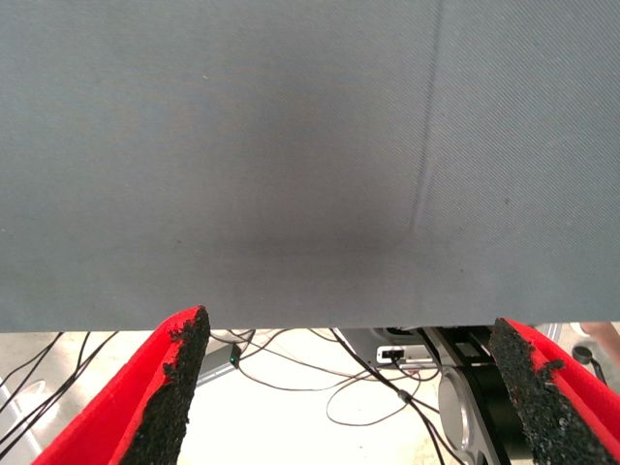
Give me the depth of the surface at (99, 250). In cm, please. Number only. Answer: 20.7
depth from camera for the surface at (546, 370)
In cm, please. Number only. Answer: 7.4
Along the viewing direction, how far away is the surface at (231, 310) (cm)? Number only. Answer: 22.9
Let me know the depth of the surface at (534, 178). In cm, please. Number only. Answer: 19.4
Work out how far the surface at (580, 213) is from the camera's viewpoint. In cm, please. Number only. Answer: 20.3
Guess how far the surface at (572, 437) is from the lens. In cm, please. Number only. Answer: 6.6
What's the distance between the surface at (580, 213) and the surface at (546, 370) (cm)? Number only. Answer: 16.7
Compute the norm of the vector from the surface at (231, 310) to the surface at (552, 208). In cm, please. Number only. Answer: 19.1
